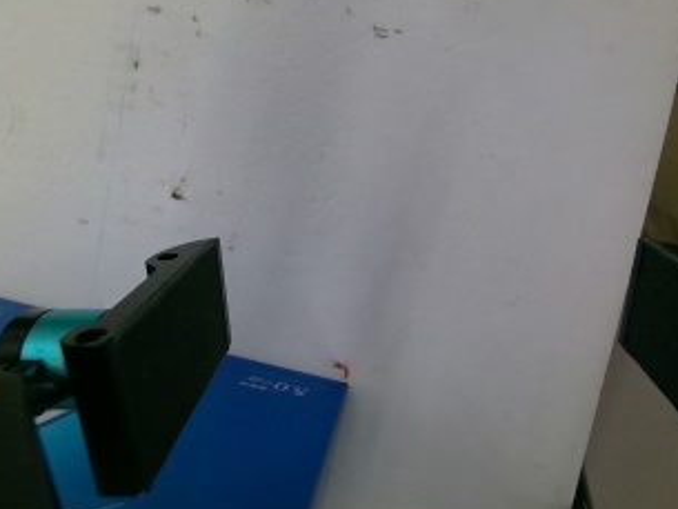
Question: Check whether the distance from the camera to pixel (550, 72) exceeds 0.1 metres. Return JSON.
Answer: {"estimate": true}

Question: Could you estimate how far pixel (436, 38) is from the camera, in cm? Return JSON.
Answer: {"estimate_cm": 25.6}

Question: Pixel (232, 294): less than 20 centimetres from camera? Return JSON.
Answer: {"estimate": false}

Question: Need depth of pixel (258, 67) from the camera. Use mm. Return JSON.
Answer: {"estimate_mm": 271}

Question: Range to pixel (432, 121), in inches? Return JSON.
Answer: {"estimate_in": 10.2}

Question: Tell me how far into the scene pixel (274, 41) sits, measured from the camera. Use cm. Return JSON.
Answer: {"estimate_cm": 26.9}

